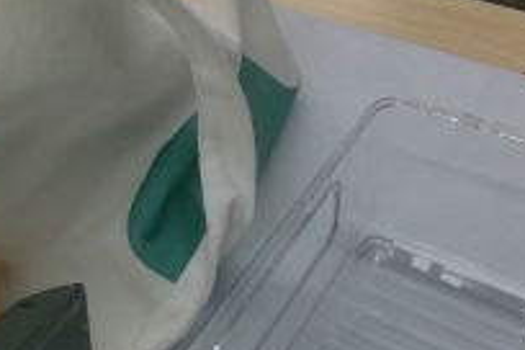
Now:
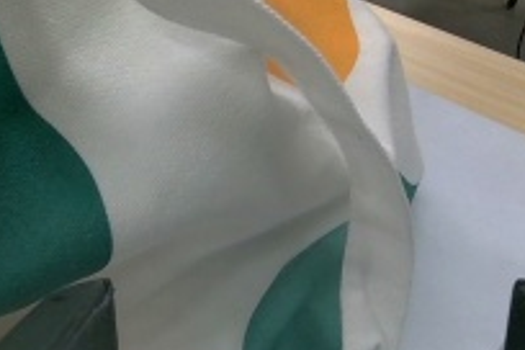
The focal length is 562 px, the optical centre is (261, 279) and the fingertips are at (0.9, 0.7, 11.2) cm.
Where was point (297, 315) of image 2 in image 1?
[172, 192]
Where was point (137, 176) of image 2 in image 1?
out of view
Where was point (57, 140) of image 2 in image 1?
out of view
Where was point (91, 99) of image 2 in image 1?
out of view
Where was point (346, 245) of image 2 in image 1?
[198, 120]
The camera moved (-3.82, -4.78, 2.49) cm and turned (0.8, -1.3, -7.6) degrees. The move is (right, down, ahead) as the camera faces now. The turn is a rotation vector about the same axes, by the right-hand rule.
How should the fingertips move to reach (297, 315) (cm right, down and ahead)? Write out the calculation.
In image 1: (172, 192)
Lens distortion: small
With the camera's turn undone = (172, 192) rotated by (-0.8, 1.3, 7.6) degrees = (197, 190)
Parallax in y = 190 - 315 = -125 px
Pixels from centre = 190 - 279 = -89 px
Depth = (focal length × move down - pixels from centre × move ahead) / parallax = (562 × (-4.78) - (-89) × 2.49) / (-125) = (-2686.36 - (-221.61)) / (-125) = -2464.75 / (-125) = 19.7 cm
Right of the camera = (x - centre x) × depth / focal length = (297 - 261) × 19.7 / 562 = 1.3 cm
Down from the camera = (y - centre y) × depth / focal length = (315 - 279) × 19.7 / 562 = 1.3 cm
Offset = (right, down, depth) - fingertips = (1.3, 1.3, 19.7) - (0.9, 0.7, 11.2) = (0.4, 0.6, 8.5) cm
Is that point where the fingertips would close? no
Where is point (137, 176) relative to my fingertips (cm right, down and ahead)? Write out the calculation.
In image 1: out of view, so can't triangulate
Estimated depth ≈ 14.6 cm
Right of the camera = (x - centre x) × depth / focal length = (137 - 261) × 14.6 / 562 = -3.2 cm
Down from the camera = (y - centre y) × depth / focal length = (176 - 279) × 14.6 / 562 = -2.7 cm
Offset = (right, down, depth) - fingertips = (-3.2, -2.7, 14.6) - (0.9, 0.7, 11.2) = (-4.1, -3.4, 3.4) cm
Is that point where the fingertips would close? no
